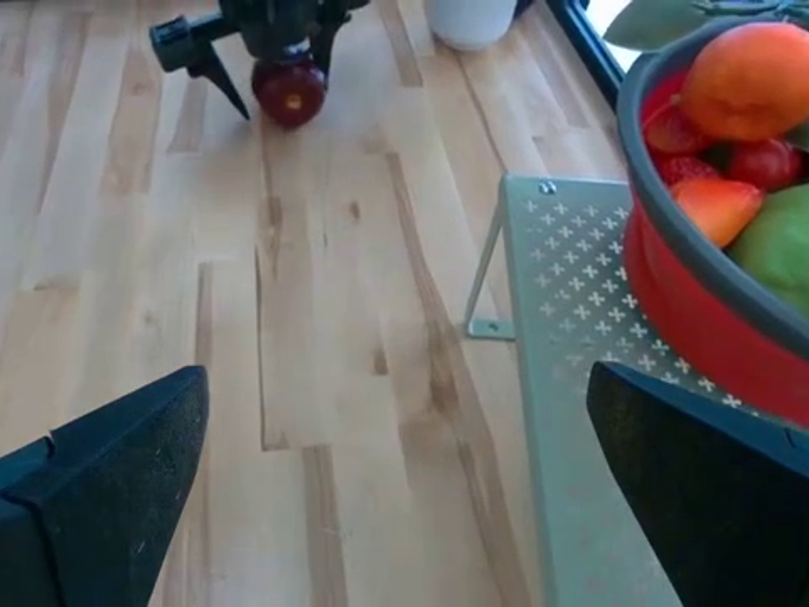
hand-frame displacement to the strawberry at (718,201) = Right: 118 millimetres; up: 21 millimetres; forward: 99 millimetres.
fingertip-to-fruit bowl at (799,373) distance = 145 millimetres.
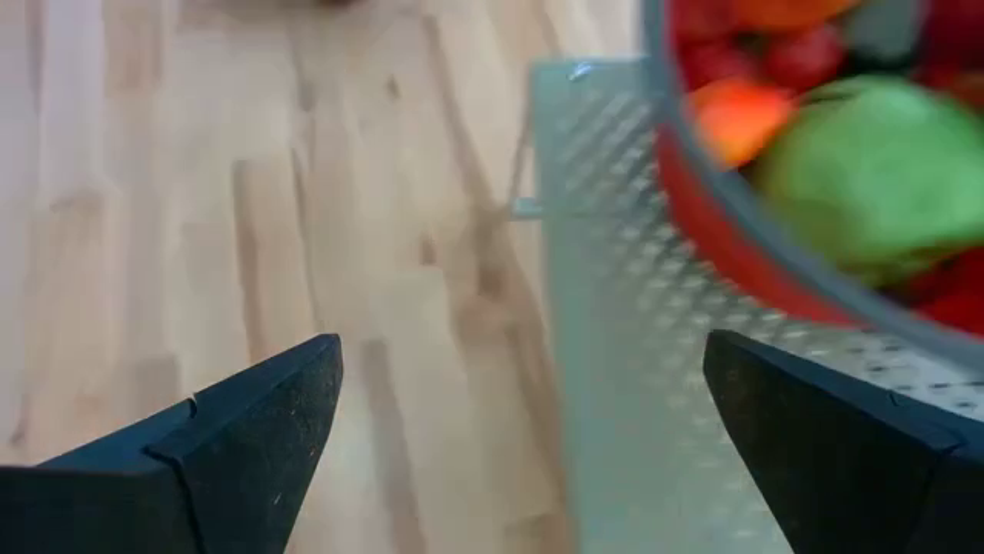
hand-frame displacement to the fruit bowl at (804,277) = Right: 71 millimetres; up: 10 millimetres; forward: 25 millimetres.
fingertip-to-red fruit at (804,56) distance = 148 millimetres.
